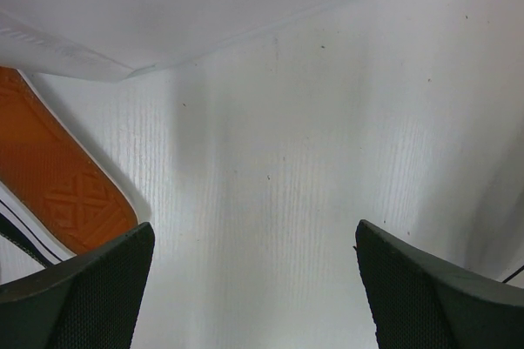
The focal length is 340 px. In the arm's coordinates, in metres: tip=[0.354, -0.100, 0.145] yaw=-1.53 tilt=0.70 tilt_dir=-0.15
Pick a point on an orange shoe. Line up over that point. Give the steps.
Orange shoe: at (35, 175)
Spot straight below the gripper: (227, 177)
Error right in the picture ≈ -0.123 m
Error up in the picture ≈ 0.014 m
Picture right, in the arm's axes = (cos(yaw), sin(yaw)) = (cos(-1.53), sin(-1.53)) = (0.041, -0.999)
Picture up, in the arm's axes = (-sin(yaw), cos(yaw)) = (0.999, 0.041)
Move = error right × picture right + error up × picture up = -0.123 × (0.041, -0.999) + 0.014 × (0.999, 0.041) = (0.009, 0.123) m
New position = tip + move = (0.354, -0.100) + (0.009, 0.123) = (0.363, 0.023) m
Distance to move = √(0.009² + 0.123²) = 0.123 m
Lined up before moving (within 0.02 m)? 0.123 ≥ 0.02, so no
